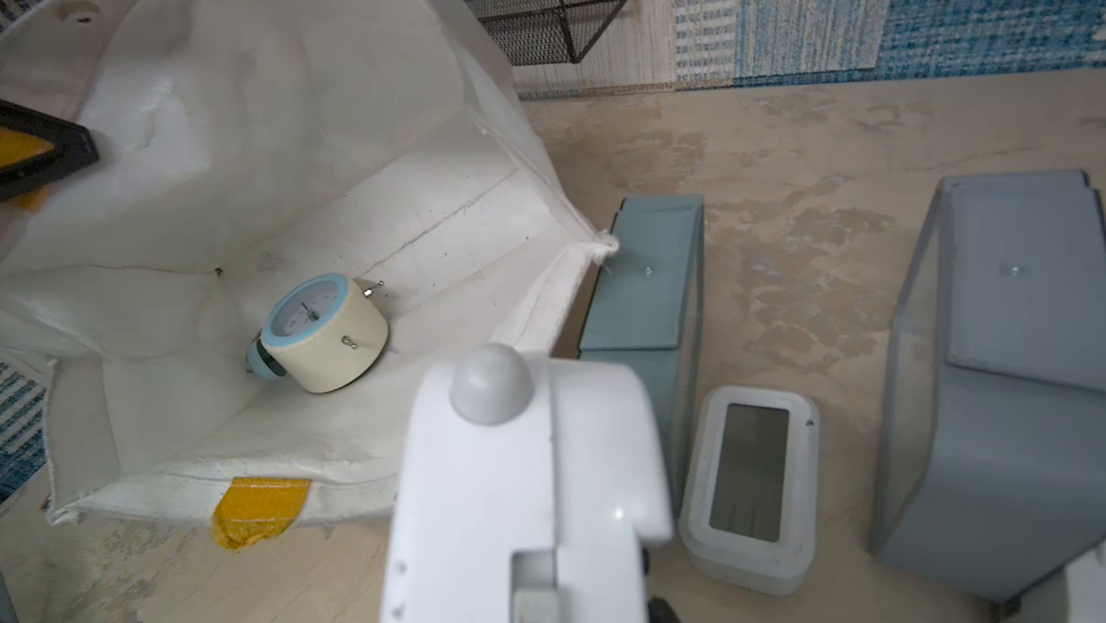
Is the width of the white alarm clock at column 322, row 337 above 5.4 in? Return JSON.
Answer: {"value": false}
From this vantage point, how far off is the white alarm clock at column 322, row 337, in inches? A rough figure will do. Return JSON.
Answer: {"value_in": 13}
